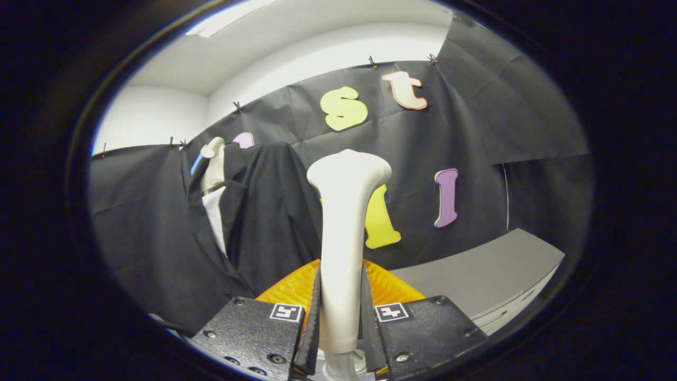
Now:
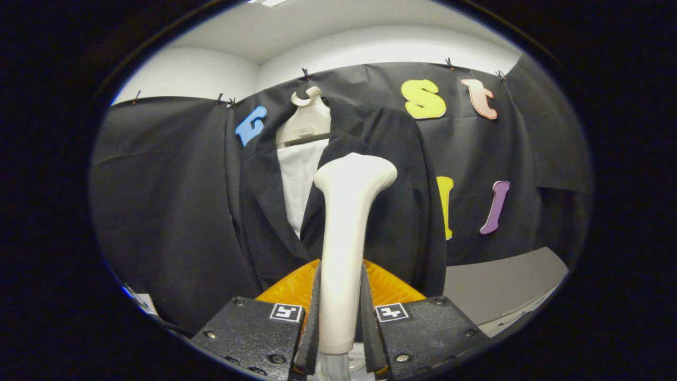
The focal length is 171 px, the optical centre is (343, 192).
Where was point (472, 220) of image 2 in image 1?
[421, 217]
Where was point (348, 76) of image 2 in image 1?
[273, 103]
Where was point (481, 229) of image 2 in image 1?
[436, 223]
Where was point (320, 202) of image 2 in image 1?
[228, 236]
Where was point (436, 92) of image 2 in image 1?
[355, 97]
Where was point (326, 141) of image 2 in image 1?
[224, 186]
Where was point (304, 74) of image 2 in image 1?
[237, 107]
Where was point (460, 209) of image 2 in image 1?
[402, 210]
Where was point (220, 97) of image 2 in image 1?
[171, 141]
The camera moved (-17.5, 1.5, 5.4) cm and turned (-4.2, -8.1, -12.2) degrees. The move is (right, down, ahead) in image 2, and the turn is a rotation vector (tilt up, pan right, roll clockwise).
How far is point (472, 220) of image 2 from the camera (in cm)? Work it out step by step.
In image 1: (421, 217)
Lens distortion: too large to triangulate
Depth ≈ 59.0 cm
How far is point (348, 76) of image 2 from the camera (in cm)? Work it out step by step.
In image 1: (273, 103)
Lens distortion: too large to triangulate
Depth ≈ 69.4 cm
